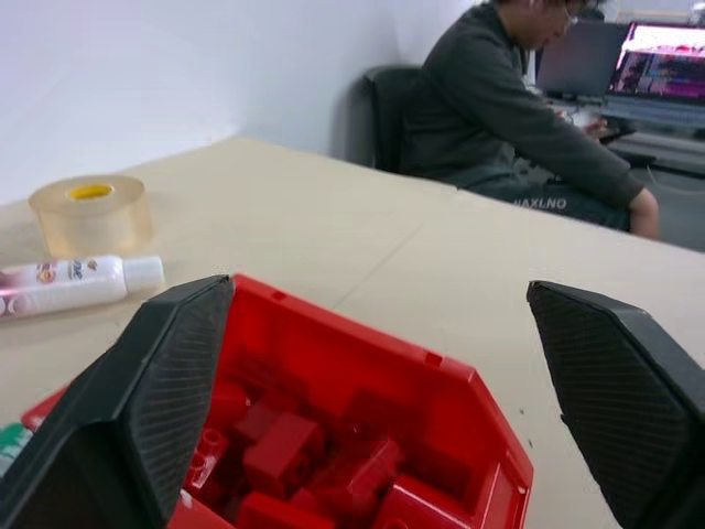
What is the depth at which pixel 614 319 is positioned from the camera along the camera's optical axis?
0.074 m

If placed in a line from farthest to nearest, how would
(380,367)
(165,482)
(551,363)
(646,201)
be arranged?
(646,201)
(380,367)
(551,363)
(165,482)

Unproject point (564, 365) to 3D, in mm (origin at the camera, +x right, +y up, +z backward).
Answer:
(43, -20, -87)

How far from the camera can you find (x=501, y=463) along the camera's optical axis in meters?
0.202

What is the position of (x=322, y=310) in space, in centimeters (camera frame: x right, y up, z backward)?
(-1.7, -2.6, -25.4)

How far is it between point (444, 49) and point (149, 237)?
0.792m

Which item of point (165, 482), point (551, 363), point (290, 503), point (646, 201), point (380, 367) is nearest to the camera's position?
point (165, 482)

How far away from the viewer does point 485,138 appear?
0.997 meters

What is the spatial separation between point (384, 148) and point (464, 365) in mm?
961

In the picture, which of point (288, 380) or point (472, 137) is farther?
point (472, 137)

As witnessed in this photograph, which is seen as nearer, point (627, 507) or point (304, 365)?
point (627, 507)

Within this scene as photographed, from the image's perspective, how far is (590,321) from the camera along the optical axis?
7.8 centimetres

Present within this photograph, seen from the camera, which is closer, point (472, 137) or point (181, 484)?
point (181, 484)

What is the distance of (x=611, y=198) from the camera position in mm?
893

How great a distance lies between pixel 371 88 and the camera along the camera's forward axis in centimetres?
100.5

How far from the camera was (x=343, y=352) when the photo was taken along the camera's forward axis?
238mm

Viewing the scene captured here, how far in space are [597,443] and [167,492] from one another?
2.86 inches

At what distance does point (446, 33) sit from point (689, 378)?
3.481ft

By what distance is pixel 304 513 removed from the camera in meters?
0.180

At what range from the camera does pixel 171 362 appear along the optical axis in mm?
68

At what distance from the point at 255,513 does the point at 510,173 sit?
0.942 m

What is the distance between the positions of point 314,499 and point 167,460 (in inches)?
5.47

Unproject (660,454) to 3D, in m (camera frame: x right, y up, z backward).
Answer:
(0.044, -0.027, -0.062)
